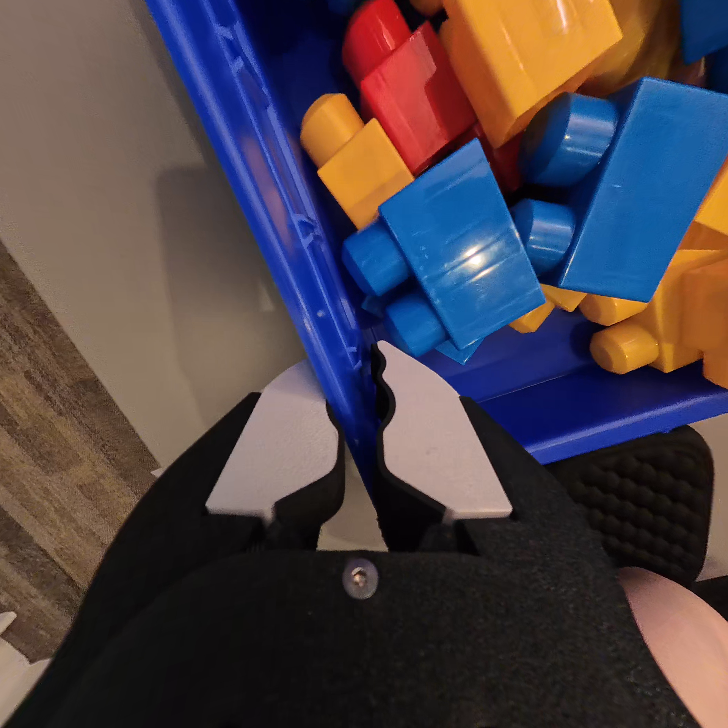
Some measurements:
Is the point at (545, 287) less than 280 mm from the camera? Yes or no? yes
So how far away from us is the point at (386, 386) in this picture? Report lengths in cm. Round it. approx. 10 cm
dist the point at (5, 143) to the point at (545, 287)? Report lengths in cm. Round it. approx. 27 cm
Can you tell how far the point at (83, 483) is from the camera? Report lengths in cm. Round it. approx. 113 cm
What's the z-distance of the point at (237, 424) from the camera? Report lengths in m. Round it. approx. 0.08 m
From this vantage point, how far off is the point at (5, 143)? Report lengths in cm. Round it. approx. 15 cm
